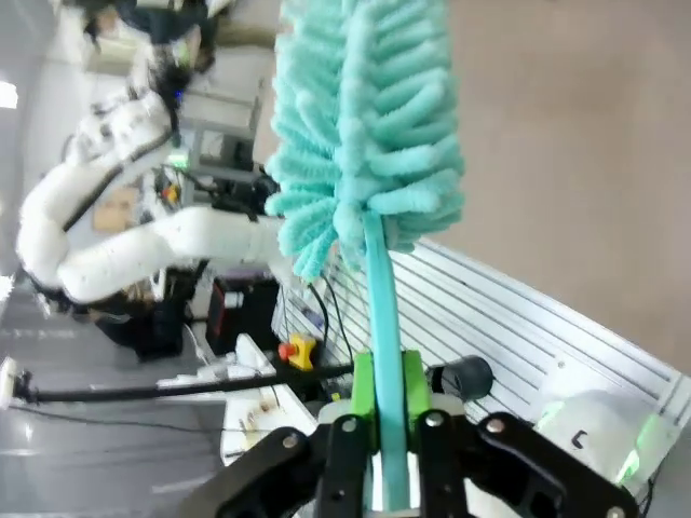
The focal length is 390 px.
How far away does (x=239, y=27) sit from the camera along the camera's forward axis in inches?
83.30

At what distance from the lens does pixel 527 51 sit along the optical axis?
0.40 m

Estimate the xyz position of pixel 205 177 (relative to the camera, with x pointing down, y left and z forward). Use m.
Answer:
(-0.552, 0.791, 2.237)

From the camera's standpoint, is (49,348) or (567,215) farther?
(49,348)

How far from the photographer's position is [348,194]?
0.14m

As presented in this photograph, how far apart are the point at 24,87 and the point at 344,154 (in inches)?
228.62

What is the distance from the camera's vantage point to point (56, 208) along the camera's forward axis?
2.193 feet

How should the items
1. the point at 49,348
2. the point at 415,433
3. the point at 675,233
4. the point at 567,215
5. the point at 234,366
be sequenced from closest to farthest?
1. the point at 415,433
2. the point at 675,233
3. the point at 567,215
4. the point at 234,366
5. the point at 49,348

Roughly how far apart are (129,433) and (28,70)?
4647mm

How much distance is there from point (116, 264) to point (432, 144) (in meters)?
0.72

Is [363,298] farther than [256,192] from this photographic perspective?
No

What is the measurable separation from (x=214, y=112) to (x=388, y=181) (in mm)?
3030

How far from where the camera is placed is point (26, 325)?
322.3 centimetres

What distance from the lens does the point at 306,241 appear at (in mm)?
157

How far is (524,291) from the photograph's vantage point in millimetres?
537

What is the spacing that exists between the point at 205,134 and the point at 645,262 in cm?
234.0

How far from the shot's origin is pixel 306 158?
0.478 feet

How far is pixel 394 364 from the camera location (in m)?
0.12

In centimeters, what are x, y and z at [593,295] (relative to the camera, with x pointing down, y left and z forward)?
(2.8, -27.4, 35.8)

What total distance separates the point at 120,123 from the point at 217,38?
5.597ft

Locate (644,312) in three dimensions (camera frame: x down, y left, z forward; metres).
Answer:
(0.044, -0.310, 0.310)

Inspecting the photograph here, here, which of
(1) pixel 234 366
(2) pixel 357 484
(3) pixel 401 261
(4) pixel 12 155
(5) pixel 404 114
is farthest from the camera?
(4) pixel 12 155

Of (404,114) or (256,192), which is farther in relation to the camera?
(256,192)
